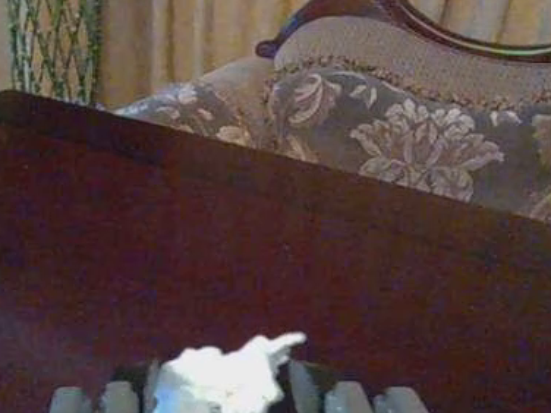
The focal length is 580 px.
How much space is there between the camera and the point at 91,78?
1924 millimetres

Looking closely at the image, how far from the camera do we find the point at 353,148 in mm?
1363

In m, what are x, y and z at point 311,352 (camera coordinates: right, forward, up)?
(0.017, 0.276, -0.070)

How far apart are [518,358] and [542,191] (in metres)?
1.084

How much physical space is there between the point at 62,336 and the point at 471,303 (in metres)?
0.218

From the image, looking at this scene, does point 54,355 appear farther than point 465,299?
No

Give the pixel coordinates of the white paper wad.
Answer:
[226,382]

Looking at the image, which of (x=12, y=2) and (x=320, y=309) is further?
(x=12, y=2)

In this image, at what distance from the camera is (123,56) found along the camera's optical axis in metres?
2.537

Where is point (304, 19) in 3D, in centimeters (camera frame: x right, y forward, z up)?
(7.2, 160.7, 50.2)

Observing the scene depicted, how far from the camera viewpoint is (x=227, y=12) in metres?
2.293

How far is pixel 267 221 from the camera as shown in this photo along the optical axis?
1.257 feet

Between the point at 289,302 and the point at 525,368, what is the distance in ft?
0.382

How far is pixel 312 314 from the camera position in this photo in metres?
0.303

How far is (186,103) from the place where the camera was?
4.185 ft

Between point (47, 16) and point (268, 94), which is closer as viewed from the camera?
point (268, 94)

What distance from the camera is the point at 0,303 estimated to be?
0.926ft

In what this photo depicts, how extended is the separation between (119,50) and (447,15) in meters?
1.362
